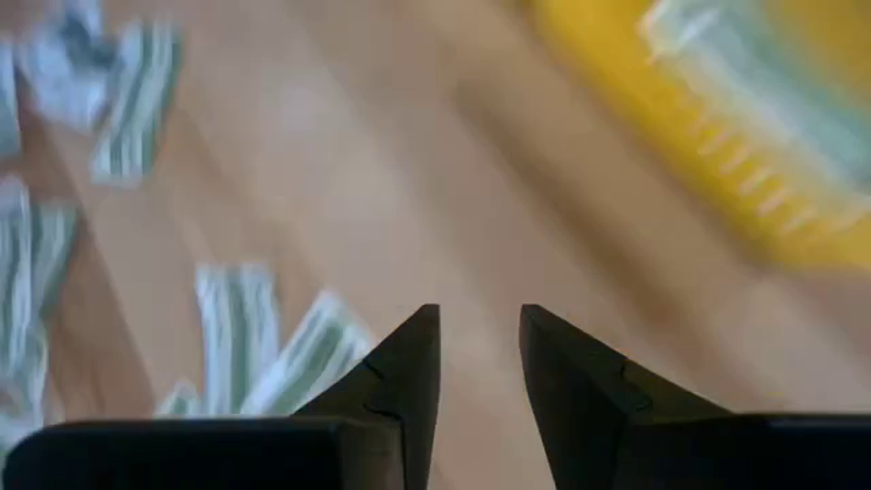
**Question:** Suppose the gripper picks items starting from the bottom of the frame and working up. Which of the long green-white strip at x=234, y=287 or the green-striped packet at x=123, y=164 does it pick second?
**Answer:** the green-striped packet

**Question:** If the photo were rotated a quarter turn counterclockwise, would the green-striped packet at x=123, y=164 end up nearer the top or bottom?
**Answer:** bottom

**Question:** Placing a thin print of this photo face up on a lightbox and looking down, which side would the long green-white strip at x=234, y=287 appear on: right or left?
**Answer:** left

